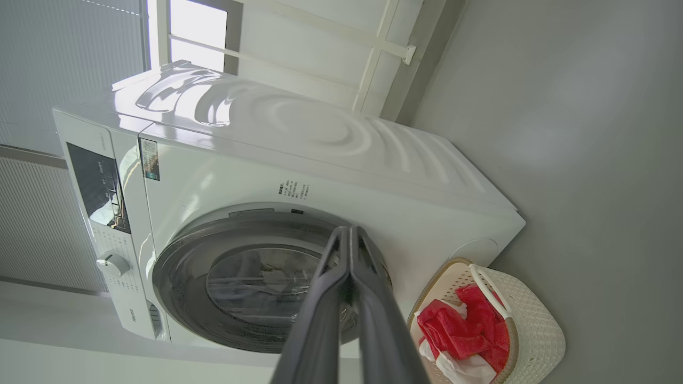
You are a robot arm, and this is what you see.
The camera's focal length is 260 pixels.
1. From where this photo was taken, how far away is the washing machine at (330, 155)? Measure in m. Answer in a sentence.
The range from the camera to the washing machine at (330, 155) is 0.482 m.
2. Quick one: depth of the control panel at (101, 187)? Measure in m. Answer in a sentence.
The control panel at (101, 187) sits 0.409 m from the camera.
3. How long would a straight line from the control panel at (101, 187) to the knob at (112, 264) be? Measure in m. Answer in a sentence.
The segment joining the control panel at (101, 187) and the knob at (112, 264) has a length of 0.174 m.
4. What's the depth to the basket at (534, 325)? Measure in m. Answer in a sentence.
The camera sees the basket at (534, 325) at a depth of 0.382 m.
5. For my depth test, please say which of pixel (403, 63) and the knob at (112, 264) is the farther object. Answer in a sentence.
Of pixel (403, 63) and the knob at (112, 264), the more remote from the camera is pixel (403, 63).
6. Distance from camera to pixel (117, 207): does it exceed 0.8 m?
no
